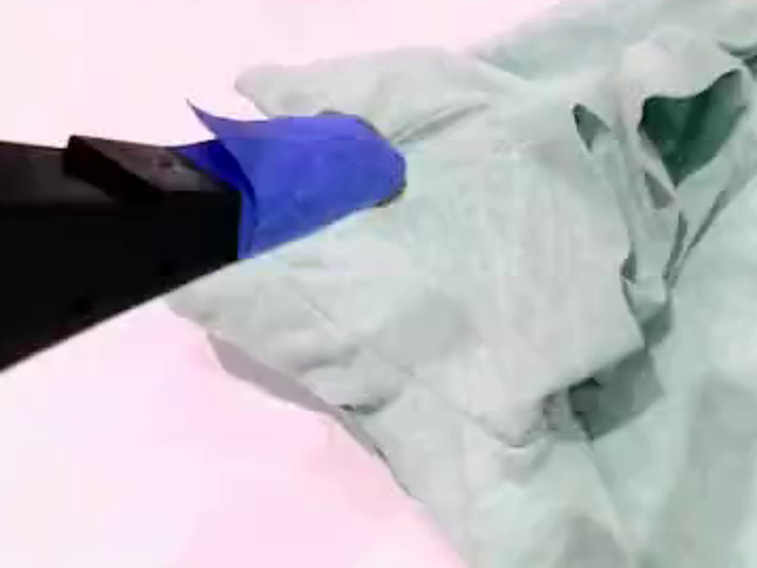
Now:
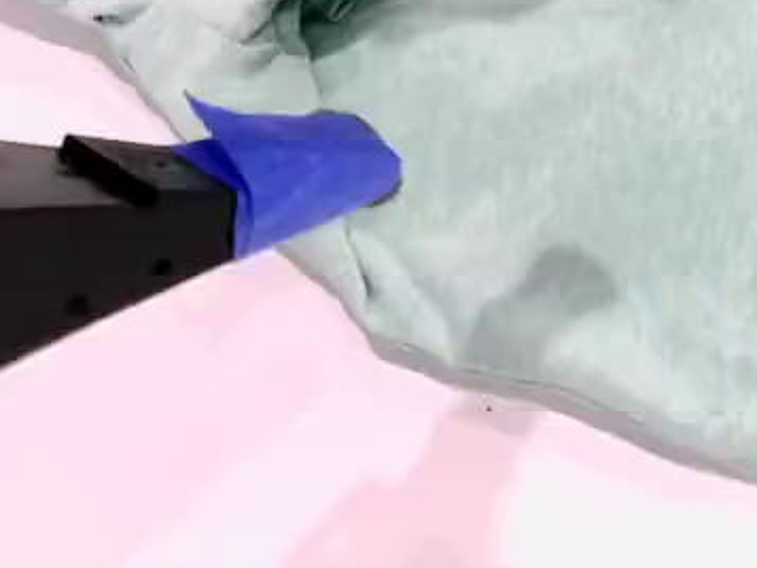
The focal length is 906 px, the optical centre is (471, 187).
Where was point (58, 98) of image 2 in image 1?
[307, 410]
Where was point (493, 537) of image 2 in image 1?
out of view
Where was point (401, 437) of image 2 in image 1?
out of view
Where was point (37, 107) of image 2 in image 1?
[287, 420]
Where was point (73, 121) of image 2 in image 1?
[331, 441]
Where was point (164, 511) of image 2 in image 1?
out of view
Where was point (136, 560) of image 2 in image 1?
out of view
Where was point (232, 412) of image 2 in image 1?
out of view
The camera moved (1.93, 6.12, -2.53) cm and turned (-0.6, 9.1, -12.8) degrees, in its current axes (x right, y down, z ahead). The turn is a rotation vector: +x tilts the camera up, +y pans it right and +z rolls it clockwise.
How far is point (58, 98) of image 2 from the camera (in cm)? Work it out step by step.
Match in image 1: (307, 410)
Lens distortion: too large to triangulate
Estimated depth ≈ 21.4 cm
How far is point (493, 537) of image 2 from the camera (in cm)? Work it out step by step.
Match in image 1: out of view, so can't triangulate
Estimated depth ≈ 12.7 cm
